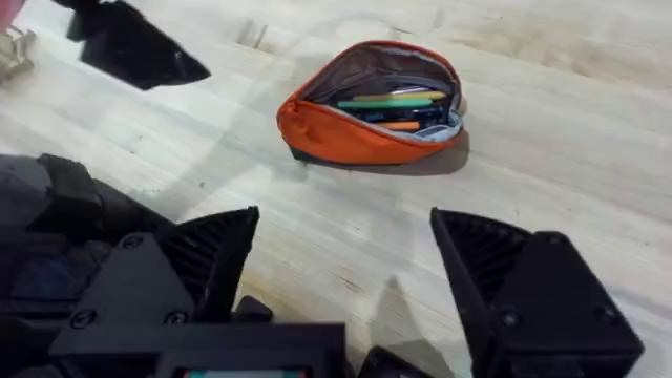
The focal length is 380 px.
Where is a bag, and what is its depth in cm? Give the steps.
Position in the image: (347, 142)
Endpoints: (372, 40), (372, 172)
Size in pixels = 172 - 40 = 132 px
Real size ~ 16.0 cm
Distance = focal length * real size / size in pixels = 380 * 16.0 / 132 = 46.1 cm
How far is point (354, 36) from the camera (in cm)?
55.0
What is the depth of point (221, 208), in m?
0.533
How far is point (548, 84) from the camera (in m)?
0.456
